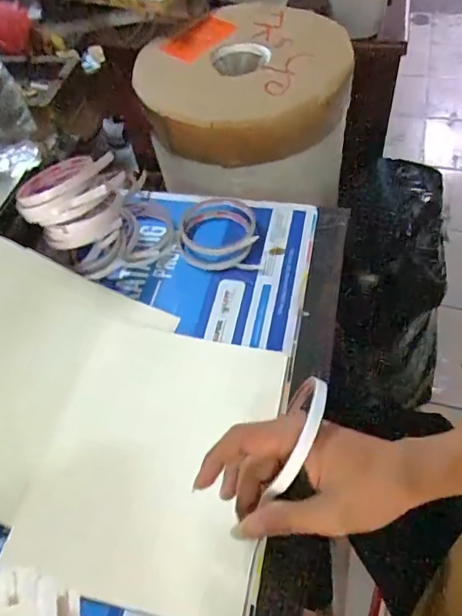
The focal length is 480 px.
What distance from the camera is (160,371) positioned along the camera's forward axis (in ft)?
1.488

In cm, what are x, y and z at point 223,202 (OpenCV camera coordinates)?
(-0.8, -12.2, 54.7)

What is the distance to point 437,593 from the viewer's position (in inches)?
18.40

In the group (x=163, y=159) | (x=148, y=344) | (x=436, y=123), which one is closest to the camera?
(x=148, y=344)

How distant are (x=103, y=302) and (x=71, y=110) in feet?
1.374

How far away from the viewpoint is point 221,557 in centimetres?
35.3

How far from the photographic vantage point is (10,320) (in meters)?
0.451

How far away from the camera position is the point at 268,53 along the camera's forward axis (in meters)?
0.628

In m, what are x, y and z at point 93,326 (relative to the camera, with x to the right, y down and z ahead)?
(-0.133, 0.017, 0.463)

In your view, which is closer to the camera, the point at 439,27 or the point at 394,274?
the point at 394,274

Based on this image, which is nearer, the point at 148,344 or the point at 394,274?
the point at 148,344

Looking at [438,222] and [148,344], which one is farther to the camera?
[438,222]

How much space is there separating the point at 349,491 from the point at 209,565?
124 millimetres

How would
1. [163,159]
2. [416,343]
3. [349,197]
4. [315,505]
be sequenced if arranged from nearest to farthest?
[315,505], [163,159], [349,197], [416,343]

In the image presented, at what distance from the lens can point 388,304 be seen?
85.2 centimetres

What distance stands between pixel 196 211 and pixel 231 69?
267mm

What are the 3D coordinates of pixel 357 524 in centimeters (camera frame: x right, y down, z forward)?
(7.8, 13.3, 29.9)

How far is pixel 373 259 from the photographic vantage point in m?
0.805

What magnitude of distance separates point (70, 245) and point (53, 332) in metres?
0.089

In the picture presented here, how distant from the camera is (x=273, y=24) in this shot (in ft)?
2.163

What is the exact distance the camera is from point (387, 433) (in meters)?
0.644

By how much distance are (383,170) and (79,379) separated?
0.679m

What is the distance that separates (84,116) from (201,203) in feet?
1.068
